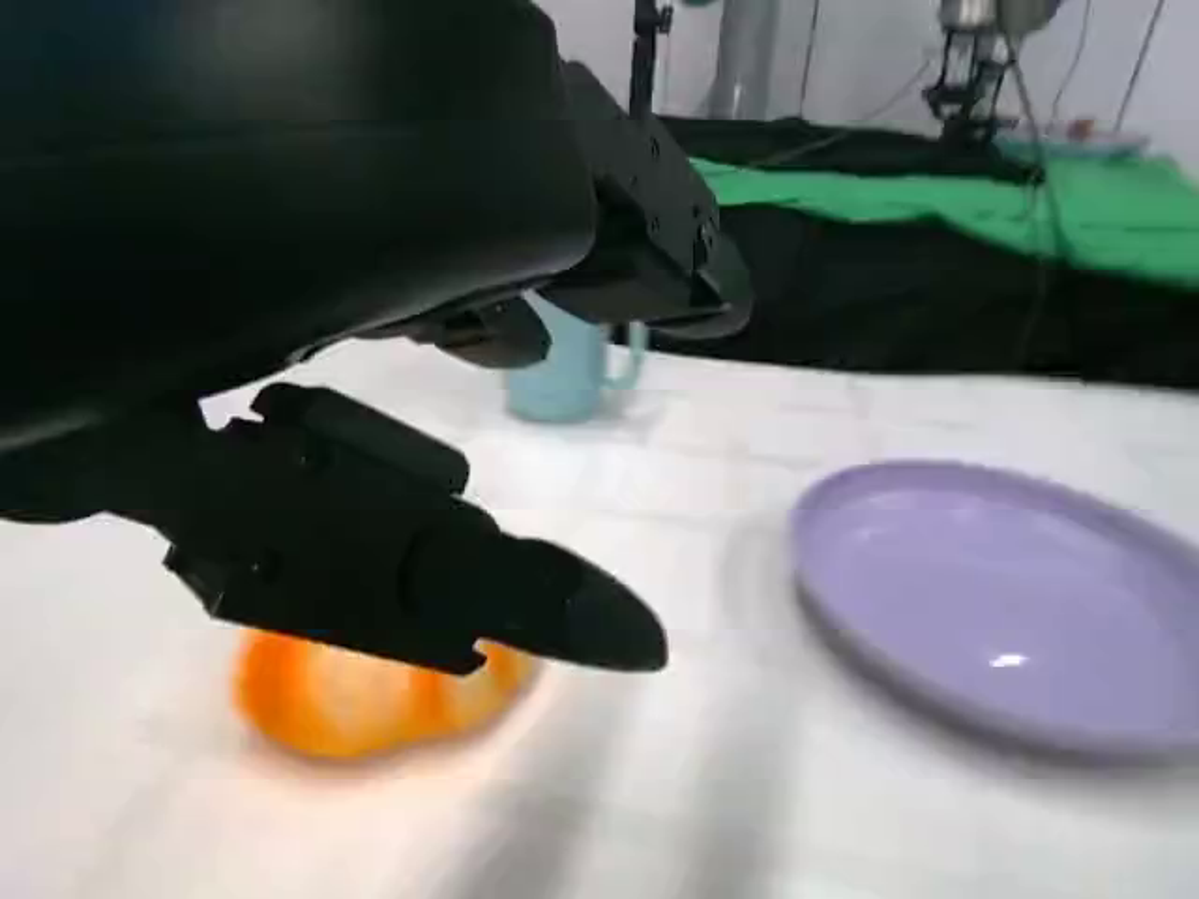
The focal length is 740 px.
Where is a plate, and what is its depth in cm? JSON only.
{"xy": [1012, 600], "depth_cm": 34.6}
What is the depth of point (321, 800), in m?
0.240
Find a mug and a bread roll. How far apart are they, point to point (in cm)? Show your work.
Mug: pixel (572, 375), depth ≈ 49.0 cm
Bread roll: pixel (366, 693), depth ≈ 27.1 cm
Gap across the image ≈ 15.5 cm
Depth gap = 49.0 − 27.1 = 21.9 cm
Straight-line distance = √(gap across the image² + depth gap²) = √(15.5² + 21.9²) = 26.8 cm
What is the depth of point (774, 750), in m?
0.269
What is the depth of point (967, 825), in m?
0.244
